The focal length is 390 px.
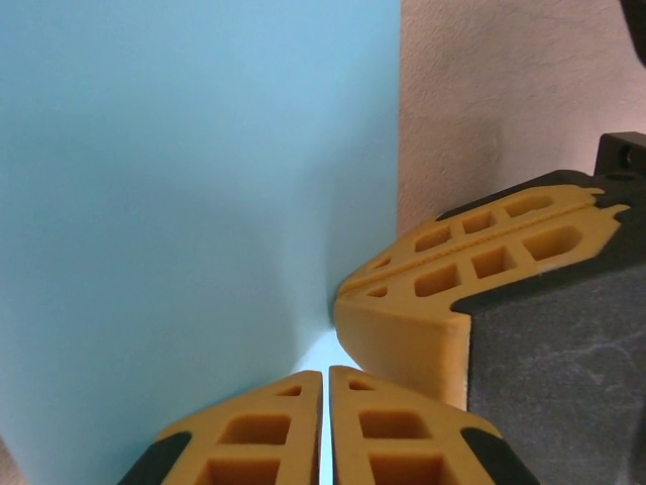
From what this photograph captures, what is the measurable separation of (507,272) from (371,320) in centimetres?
3.0

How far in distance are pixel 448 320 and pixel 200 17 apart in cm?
6.8

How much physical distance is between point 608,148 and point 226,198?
0.112 metres

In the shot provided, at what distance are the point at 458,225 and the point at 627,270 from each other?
43 mm

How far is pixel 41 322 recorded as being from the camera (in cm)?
5.5

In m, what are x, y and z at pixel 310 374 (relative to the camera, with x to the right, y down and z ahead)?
(-0.002, 0.029, 0.085)

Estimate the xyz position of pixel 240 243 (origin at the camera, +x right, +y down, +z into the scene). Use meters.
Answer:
(-0.016, 0.001, 0.083)

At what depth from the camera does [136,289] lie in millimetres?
64

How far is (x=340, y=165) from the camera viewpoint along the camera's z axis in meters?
0.092

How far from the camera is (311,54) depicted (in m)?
0.079

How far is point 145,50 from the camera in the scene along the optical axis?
6.3cm

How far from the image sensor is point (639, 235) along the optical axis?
6.9cm

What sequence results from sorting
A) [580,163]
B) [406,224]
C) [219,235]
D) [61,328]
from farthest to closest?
[580,163] > [406,224] > [219,235] > [61,328]

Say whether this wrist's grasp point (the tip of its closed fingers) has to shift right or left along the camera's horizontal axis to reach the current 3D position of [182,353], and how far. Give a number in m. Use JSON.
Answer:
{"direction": "left", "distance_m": 0.026}

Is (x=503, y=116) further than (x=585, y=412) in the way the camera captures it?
Yes

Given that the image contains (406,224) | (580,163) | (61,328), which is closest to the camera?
(61,328)

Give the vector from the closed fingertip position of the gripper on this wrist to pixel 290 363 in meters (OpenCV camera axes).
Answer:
(-0.008, -0.002, 0.009)

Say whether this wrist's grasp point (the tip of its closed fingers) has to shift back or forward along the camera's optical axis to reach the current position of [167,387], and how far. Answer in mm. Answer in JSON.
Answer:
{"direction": "back", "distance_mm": 24}

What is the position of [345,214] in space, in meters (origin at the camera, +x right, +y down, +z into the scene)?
(0.007, -0.006, 0.098)

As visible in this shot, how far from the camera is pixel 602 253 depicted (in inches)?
2.71

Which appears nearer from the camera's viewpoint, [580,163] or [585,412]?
[585,412]

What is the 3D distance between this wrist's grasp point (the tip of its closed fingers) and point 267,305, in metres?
0.023

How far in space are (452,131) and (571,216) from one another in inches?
1.55

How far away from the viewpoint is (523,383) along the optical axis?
0.074m

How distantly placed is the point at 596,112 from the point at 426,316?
0.420 ft

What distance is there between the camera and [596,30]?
5.12 inches
